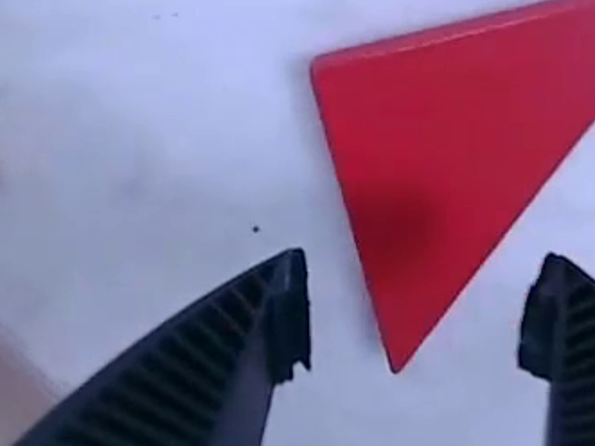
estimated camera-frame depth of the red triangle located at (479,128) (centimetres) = 15
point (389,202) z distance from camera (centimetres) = 16
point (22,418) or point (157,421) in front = point (157,421)
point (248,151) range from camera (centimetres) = 16
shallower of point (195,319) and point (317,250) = point (195,319)
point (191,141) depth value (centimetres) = 16
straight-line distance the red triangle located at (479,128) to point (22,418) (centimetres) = 13
